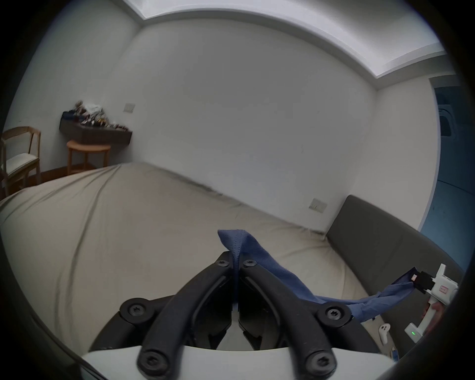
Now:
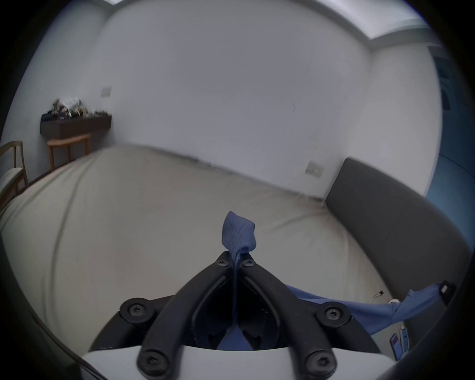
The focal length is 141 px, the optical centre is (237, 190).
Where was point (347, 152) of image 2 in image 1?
[349, 190]
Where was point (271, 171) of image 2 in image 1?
[277, 205]
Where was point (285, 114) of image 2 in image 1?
[295, 153]
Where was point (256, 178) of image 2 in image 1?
[262, 211]
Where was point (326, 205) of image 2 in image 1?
[327, 239]
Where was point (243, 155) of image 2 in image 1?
[252, 188]
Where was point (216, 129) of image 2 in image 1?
[231, 162]
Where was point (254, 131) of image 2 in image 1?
[265, 167]
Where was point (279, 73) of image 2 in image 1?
[292, 114]
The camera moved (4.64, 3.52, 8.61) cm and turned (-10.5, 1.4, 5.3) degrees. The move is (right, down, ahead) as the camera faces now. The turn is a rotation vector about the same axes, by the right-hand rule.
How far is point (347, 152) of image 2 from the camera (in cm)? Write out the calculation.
In image 1: (349, 190)
Lens distortion: too large to triangulate
Estimated depth ≈ 104.1 cm
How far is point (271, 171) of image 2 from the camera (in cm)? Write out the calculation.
In image 1: (277, 205)
Lens distortion: small
Corrected for the turn = (277, 205) rotated by (10.5, -1.4, -5.3) degrees = (273, 176)
Disparity in y = 176 - 171 = 5 px, too small to triangulate
Estimated depth ≈ 115.4 cm
